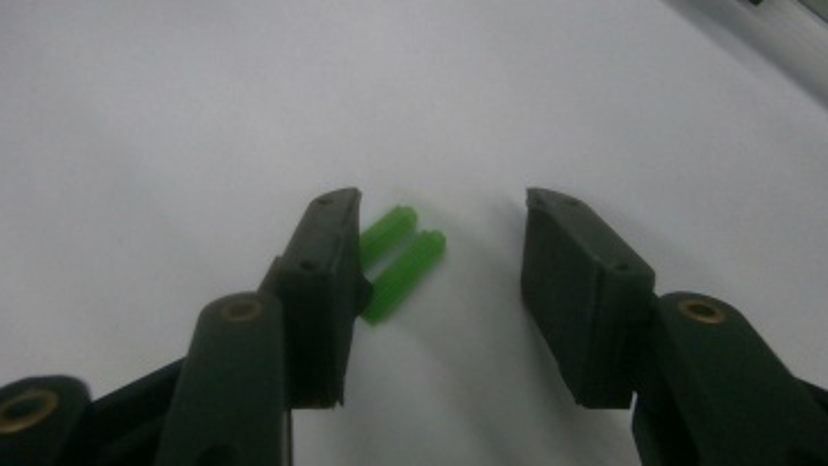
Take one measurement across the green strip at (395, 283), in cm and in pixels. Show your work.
True size ≈ 2.6 cm
Opposite edges: (364, 318), (440, 234)
Apparent size = sqrt((440 - 364)^2 + (318 - 234)^2) = 113 px
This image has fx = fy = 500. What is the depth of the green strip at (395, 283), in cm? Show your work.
Distance = focal length * true size / apparent size = 500 * 2.6 / 113 = 11.5 cm
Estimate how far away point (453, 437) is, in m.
0.10
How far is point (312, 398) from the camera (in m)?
0.07
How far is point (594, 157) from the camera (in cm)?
11.5
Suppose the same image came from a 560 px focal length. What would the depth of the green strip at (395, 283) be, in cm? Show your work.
Distance = focal length * true size / apparent size = 560 * 2.6 / 113 = 12.9 cm
